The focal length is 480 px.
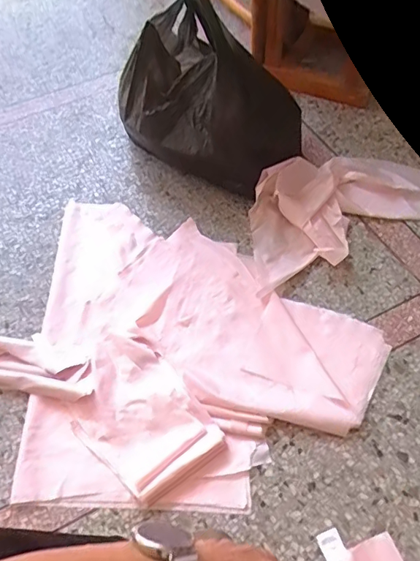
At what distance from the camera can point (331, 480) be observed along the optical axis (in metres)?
0.72

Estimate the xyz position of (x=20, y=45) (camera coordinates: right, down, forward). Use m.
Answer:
(-0.541, -0.671, 1.376)

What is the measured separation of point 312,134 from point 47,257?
2.125ft

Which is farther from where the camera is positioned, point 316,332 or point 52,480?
point 316,332

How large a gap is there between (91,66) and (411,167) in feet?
2.82

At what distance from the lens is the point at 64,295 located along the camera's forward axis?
0.91m

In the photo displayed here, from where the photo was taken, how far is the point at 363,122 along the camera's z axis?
1129 millimetres

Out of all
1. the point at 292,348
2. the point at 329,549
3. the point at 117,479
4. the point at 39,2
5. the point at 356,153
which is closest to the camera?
the point at 329,549

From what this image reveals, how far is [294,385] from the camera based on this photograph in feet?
2.59

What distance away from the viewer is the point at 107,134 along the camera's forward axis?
3.795ft

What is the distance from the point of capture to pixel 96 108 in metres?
1.22

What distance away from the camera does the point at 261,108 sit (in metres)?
0.90

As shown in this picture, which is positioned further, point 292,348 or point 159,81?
point 159,81

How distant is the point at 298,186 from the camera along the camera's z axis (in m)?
0.97

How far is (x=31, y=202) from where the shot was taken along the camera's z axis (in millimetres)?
1061

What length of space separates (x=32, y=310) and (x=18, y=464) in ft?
0.92

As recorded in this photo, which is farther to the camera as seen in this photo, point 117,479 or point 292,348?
point 292,348

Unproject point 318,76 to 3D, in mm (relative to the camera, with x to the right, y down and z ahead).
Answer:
(268, -505, 1184)

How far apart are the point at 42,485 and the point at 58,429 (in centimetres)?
8.3

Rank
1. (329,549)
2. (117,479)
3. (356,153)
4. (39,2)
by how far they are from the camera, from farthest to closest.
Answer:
1. (39,2)
2. (356,153)
3. (117,479)
4. (329,549)

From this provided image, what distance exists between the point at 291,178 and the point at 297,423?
1.555 feet

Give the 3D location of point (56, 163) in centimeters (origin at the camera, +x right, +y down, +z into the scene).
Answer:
(-35.3, -26.9, 111.2)

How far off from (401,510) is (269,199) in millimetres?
587
